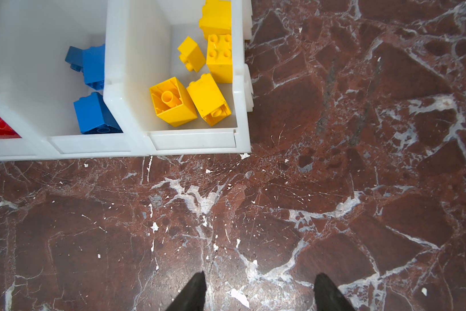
If you removed whichever of the small blue brick at (74, 57) or the yellow brick at (203, 89) is further right in the image, which would remain?
=> The small blue brick.
If the arm was aimed at the yellow brick at (203, 89) but stopped at the small blue brick at (74, 57), on which side of its target did it miss, left or right?
=> Left.
Suppose you trimmed away the left half of the picture. Would most of the blue plastic lego brick at (95, 117) remain?
=> No.
